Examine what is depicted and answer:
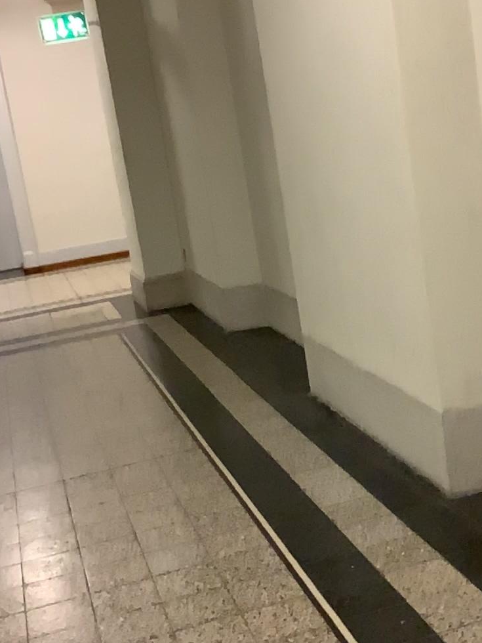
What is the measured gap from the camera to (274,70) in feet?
15.7

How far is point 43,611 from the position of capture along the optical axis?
10.6 feet

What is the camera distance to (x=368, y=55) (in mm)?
3607

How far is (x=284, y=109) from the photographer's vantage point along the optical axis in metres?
4.76

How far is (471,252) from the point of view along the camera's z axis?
138 inches

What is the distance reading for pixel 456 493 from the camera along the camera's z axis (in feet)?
11.8

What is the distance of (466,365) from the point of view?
11.8 feet

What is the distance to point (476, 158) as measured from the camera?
3505 millimetres

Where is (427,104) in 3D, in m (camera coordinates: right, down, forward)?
(0.61, -0.71, 3.39)

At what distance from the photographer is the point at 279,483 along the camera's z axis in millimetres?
3990

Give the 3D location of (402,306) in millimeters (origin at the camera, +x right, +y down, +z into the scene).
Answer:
(574, -54, 3697)

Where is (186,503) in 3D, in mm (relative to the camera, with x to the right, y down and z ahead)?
(-203, 677, 3948)
